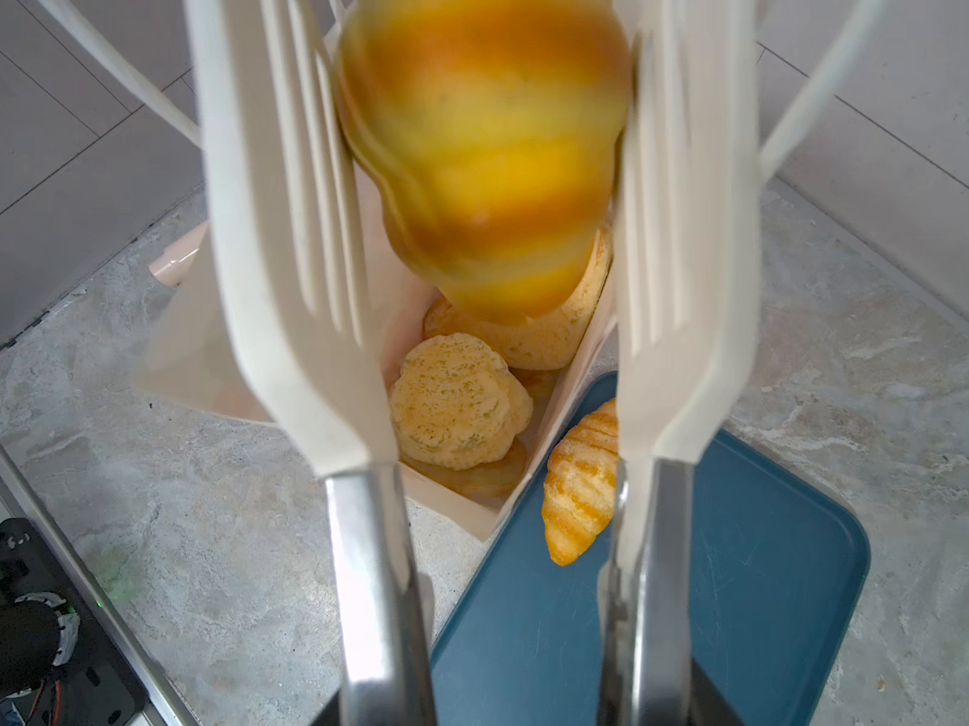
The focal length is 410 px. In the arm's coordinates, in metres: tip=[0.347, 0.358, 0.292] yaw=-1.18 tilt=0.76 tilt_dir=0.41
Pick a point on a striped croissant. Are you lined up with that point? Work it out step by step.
Striped croissant: at (584, 457)
Spot straight below the gripper: (518, 551)
Error right in the picture: about 0.052 m
Error up in the picture: about 0.066 m
Picture right, in the arm's axes = (cos(yaw), sin(yaw)) = (cos(-1.18), sin(-1.18)) = (0.381, -0.925)
Picture up, in the arm's axes = (-sin(yaw), cos(yaw)) = (0.925, 0.381)
Move = error right * picture right + error up * picture up = 0.052 * (0.381, -0.925) + 0.066 * (0.925, 0.381) = (0.081, -0.023) m
Target = tip + move = (0.347, 0.358) + (0.081, -0.023) = (0.428, 0.335) m
Distance to move = sqrt(0.081^2 + (-0.023)^2) = 0.084 m
Lined up (within 0.02 m)? 0.084 >= 0.02, so no
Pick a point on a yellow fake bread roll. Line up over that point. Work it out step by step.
Yellow fake bread roll: at (463, 406)
Spot straight below the gripper: (518, 551)
Error right in the picture: about -0.032 m
Error up in the picture: about 0.083 m
Picture right, in the arm's axes = (cos(yaw), sin(yaw)) = (cos(-1.18), sin(-1.18)) = (0.381, -0.925)
Picture up, in the arm's axes = (-sin(yaw), cos(yaw)) = (0.925, 0.381)
Move = error right * picture right + error up * picture up = -0.032 * (0.381, -0.925) + 0.083 * (0.925, 0.381) = (0.065, 0.061) m
Target = tip + move = (0.347, 0.358) + (0.065, 0.061) = (0.412, 0.419) m
Distance to move = sqrt(0.065^2 + 0.061^2) = 0.089 m
Lined up before the move (within 0.02 m)? 0.089 >= 0.02, so no
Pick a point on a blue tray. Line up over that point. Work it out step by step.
Blue tray: at (778, 542)
Spot straight below the gripper: (518, 551)
Error right in the picture: about 0.223 m
Error up in the picture: about 0.005 m
Picture right, in the arm's axes = (cos(yaw), sin(yaw)) = (cos(-1.18), sin(-1.18)) = (0.381, -0.925)
Picture up, in the arm's axes = (-sin(yaw), cos(yaw)) = (0.925, 0.381)
Move = error right * picture right + error up * picture up = 0.223 * (0.381, -0.925) + 0.005 * (0.925, 0.381) = (0.090, -0.204) m
Target = tip + move = (0.347, 0.358) + (0.090, -0.204) = (0.437, 0.154) m
Distance to move = sqrt(0.090^2 + (-0.204)^2) = 0.223 m
Lined up before the move (within 0.02 m)? 0.223 >= 0.02, so no
